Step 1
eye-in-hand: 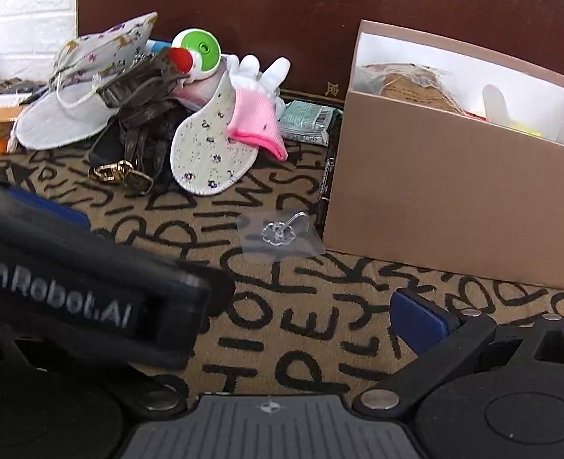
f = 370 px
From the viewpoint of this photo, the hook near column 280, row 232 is 272 mm away.
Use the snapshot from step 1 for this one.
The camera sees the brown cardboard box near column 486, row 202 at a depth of 210 mm.
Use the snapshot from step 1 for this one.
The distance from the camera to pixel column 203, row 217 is 276 mm.
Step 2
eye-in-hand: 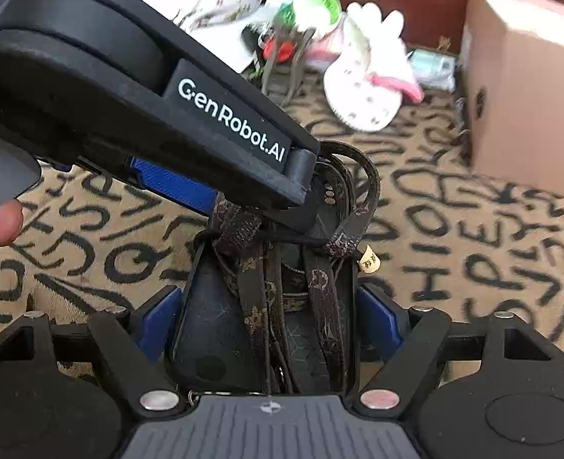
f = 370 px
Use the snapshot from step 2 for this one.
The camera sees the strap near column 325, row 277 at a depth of 127 mm.
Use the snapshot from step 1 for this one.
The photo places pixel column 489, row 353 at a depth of 80 mm.
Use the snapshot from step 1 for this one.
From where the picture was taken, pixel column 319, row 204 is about 292 mm away.
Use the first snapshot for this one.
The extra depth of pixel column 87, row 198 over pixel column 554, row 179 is 87 mm.
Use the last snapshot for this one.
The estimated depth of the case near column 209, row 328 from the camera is 125 mm.
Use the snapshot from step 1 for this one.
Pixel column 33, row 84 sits 425 mm from the camera.
